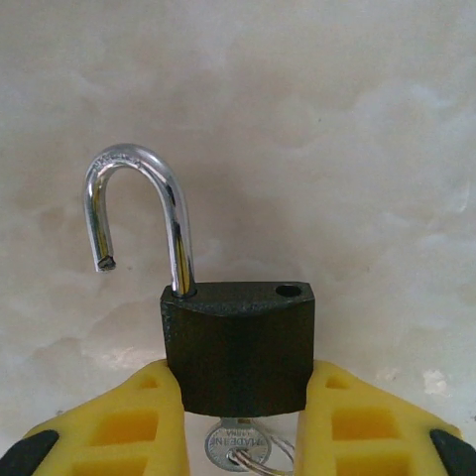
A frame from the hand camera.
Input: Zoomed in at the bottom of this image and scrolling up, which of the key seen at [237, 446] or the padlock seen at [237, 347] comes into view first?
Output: the key
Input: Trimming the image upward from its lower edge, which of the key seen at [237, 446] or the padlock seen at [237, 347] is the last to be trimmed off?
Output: the padlock
